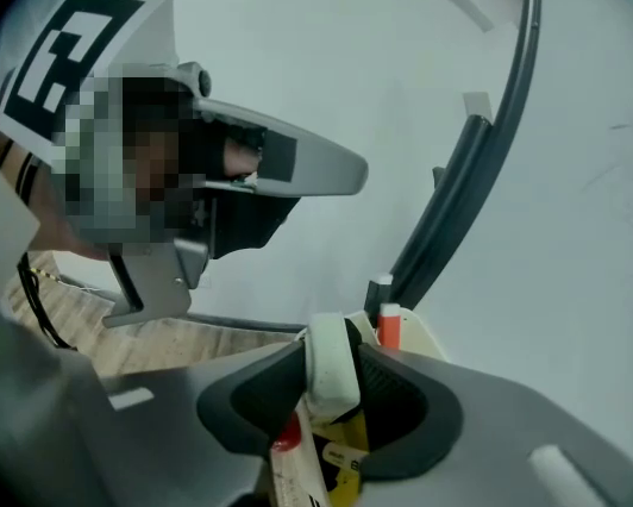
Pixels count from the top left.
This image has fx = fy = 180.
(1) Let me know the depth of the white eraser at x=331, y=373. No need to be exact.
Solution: 9 cm.
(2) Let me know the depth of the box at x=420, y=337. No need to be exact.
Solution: 12 cm.
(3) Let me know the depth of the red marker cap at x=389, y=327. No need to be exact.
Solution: 11 cm.
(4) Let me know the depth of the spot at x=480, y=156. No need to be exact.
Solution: 9 cm.
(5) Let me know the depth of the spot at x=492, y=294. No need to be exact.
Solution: 8 cm.
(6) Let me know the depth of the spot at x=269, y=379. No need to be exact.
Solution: 7 cm.
